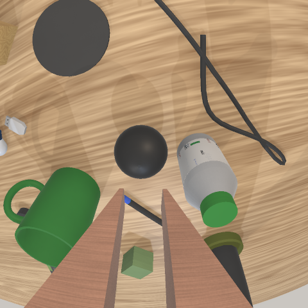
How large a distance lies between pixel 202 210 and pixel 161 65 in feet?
0.476

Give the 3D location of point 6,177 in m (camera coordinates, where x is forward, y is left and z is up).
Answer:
(0.265, 0.241, -0.039)

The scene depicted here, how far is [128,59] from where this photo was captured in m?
0.190

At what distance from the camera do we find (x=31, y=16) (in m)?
0.157

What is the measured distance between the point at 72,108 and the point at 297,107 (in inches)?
11.16

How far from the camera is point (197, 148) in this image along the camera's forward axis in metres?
0.202

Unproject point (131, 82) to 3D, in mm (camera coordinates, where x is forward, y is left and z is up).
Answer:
(202, 23, 76)

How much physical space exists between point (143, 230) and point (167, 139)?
0.168 m

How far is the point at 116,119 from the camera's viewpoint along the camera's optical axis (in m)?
0.223

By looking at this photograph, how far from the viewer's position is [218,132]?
231 millimetres

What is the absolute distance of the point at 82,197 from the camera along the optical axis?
223 millimetres

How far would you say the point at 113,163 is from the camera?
0.823ft

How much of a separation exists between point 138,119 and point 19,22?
189 millimetres

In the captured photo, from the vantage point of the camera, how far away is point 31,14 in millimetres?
156

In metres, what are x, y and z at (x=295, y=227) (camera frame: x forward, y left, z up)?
(0.333, -0.305, -0.154)

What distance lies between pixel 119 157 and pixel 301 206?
1.138 ft

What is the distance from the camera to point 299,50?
0.581ft
